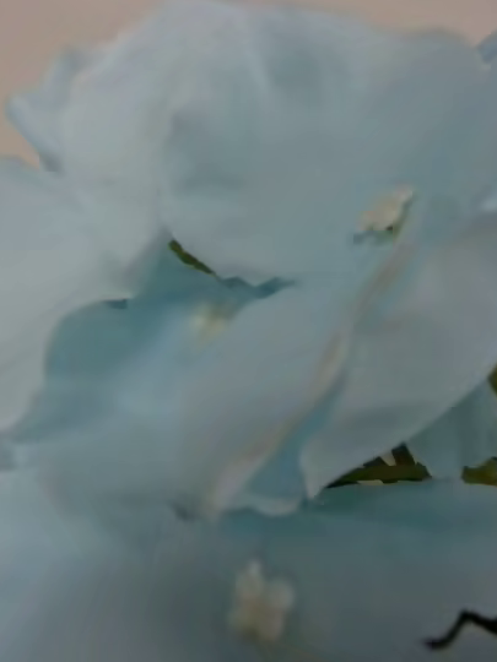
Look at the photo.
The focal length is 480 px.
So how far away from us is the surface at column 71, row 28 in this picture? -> 124 millimetres
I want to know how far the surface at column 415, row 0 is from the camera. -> 146 millimetres
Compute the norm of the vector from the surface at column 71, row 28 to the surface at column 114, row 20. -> 11 millimetres
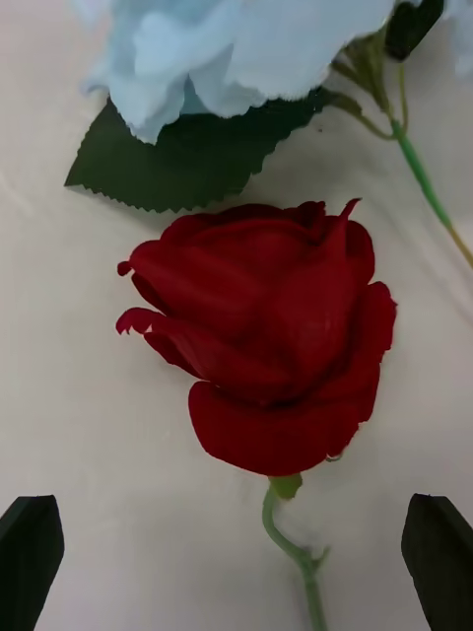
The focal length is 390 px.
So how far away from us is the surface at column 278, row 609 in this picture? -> 164 millimetres
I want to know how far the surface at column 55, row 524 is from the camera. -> 99 millimetres
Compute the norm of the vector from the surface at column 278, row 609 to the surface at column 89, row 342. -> 140 millimetres
